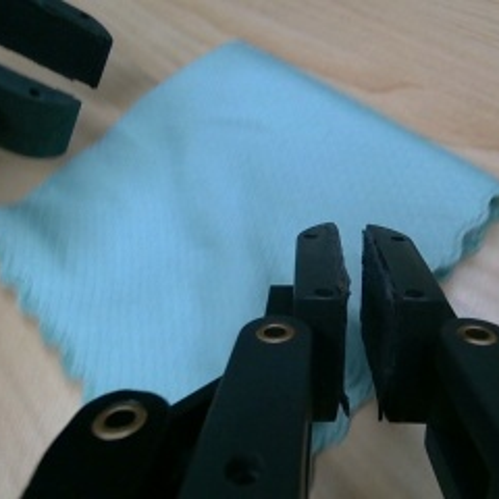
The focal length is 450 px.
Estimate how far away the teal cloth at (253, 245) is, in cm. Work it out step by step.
Real span ≈ 12.1 cm
Edges: (74, 378), (409, 131)
Span in pixels = √((409 − 74)² + (378 − 131)²) = 416 px
Distance from the camera = focal length × real span / span in pixels = 450 × 12.1 / 416 = 13.1 cm
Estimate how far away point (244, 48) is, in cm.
18.1
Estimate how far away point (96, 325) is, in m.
0.130
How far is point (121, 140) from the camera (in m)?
0.166
